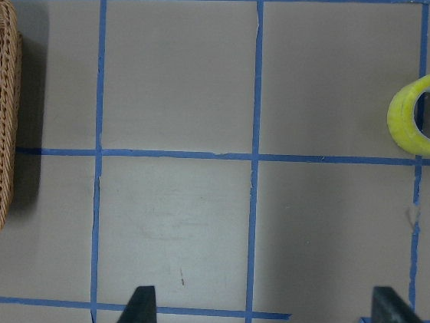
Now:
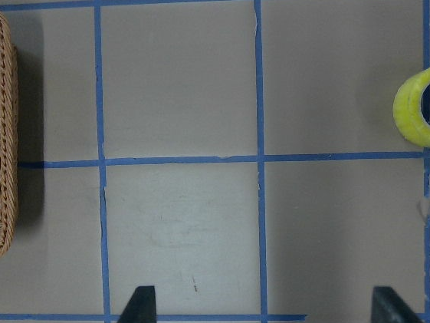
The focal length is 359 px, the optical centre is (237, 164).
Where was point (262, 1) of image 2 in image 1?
[265, 3]
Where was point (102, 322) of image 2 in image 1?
[88, 310]
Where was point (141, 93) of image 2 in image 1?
[141, 87]
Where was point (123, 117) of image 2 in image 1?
[122, 109]
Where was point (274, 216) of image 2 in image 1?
[265, 215]
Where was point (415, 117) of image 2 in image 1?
[408, 124]
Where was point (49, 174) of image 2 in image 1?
[45, 161]
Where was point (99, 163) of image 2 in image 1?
[95, 153]
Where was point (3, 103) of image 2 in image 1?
[5, 88]
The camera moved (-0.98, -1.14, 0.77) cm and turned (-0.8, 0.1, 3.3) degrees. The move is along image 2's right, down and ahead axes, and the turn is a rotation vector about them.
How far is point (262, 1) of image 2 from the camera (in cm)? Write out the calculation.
In image 1: (265, 3)
Lens distortion: small
Without the rotation = (265, 3) rotated by (0.8, -0.1, -3.3) degrees = (255, -4)
Shift in x = 255 − 262 = -7 px, too small to triangulate
Depth ≈ 50.1 cm
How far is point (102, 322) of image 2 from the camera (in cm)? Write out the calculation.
In image 1: (88, 310)
Lens distortion: small
Without the rotation = (88, 310) rotated by (0.8, -0.1, -3.3) degrees = (97, 313)
Shift in y = 313 − 322 = -9 px, too small to triangulate
Depth ≈ 55.0 cm
